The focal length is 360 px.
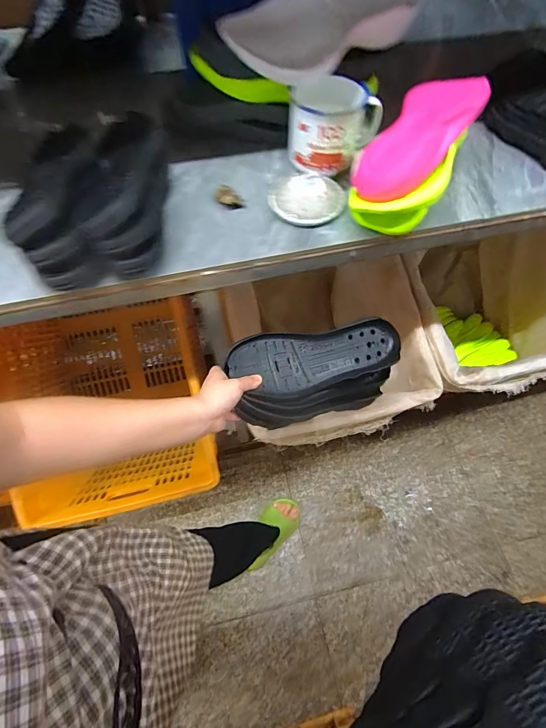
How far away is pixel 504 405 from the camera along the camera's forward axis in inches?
54.41

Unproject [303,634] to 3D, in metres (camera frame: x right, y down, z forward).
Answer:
(0.090, 0.790, 1.053)

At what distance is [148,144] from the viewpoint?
0.489 metres

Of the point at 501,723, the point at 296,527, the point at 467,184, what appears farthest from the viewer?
the point at 296,527

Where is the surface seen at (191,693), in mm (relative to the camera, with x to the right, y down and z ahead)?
(-223, 899, 984)

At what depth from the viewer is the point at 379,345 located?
625mm

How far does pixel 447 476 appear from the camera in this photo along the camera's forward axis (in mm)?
1264

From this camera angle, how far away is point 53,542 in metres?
0.422

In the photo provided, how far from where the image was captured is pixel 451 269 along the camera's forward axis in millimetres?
1291

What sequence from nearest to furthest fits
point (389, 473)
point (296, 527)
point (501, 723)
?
point (501, 723) → point (296, 527) → point (389, 473)

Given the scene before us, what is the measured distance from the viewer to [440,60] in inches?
30.36

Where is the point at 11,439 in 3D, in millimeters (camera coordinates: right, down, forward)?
(-229, 66, 315)

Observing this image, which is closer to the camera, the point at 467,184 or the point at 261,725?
the point at 467,184

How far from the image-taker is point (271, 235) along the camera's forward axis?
49.4 centimetres

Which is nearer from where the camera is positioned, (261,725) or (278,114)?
(278,114)

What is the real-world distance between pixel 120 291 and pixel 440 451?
1.231 meters

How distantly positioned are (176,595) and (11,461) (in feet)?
1.450

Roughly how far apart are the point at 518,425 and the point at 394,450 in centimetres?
48.1

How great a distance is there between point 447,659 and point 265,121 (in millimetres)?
697

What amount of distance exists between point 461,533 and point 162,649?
101.1 centimetres

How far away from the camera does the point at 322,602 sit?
108.7cm

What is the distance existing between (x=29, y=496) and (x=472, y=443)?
1.404 metres

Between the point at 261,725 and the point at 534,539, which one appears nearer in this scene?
the point at 261,725
